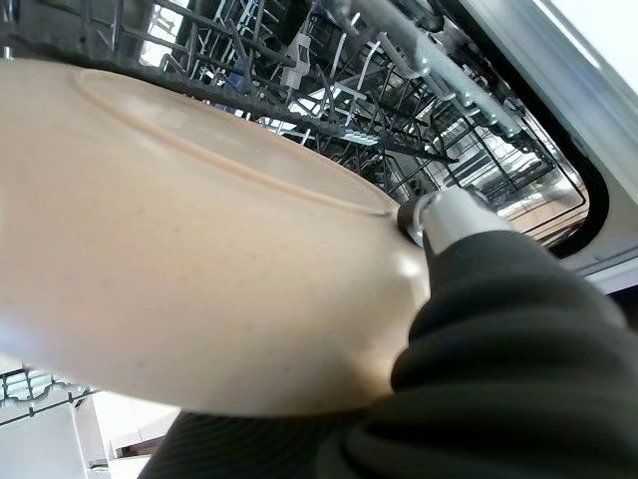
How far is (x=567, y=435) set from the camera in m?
0.04

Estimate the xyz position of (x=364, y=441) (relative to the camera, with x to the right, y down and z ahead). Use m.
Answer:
(0.009, 0.033, 0.051)

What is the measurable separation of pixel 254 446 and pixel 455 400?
0.119ft

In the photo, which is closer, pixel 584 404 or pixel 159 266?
pixel 584 404

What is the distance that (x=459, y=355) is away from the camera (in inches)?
1.99

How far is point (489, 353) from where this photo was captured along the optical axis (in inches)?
1.88

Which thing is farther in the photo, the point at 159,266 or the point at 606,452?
the point at 159,266

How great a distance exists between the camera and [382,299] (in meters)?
0.08

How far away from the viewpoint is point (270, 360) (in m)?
0.06

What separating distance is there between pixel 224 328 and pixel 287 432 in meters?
0.02

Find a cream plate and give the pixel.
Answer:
(189, 239)

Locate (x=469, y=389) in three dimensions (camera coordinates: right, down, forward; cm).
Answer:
(2.3, 2.2, 4.5)

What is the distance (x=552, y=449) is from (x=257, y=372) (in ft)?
0.15

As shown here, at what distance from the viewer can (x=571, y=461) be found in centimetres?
3.8

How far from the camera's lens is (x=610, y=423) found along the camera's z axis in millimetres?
36

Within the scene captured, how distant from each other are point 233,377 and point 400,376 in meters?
0.03

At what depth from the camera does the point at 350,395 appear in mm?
65
